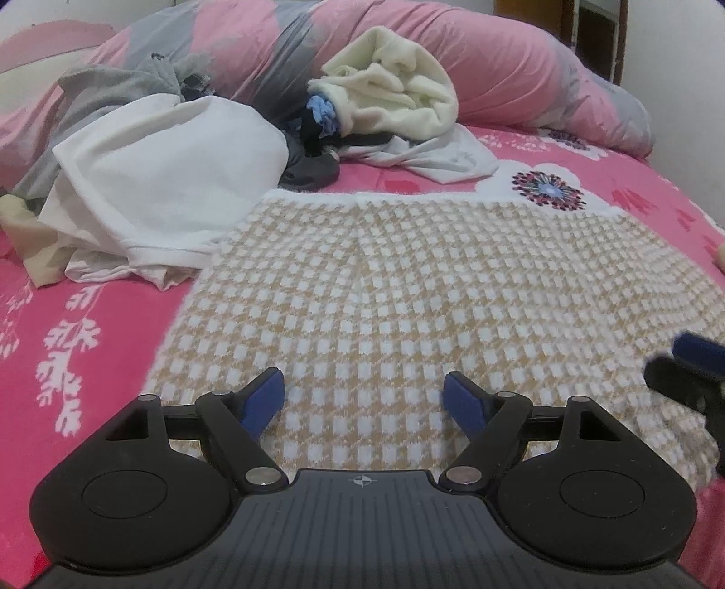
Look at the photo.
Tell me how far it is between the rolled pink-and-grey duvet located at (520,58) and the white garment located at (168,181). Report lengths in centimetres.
68.3 cm
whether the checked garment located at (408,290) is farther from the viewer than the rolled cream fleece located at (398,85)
no
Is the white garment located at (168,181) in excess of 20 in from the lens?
no
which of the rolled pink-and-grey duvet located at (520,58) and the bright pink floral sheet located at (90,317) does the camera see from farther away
the rolled pink-and-grey duvet
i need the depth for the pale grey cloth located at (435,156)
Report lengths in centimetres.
45.2 cm
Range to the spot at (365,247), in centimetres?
23.0 cm
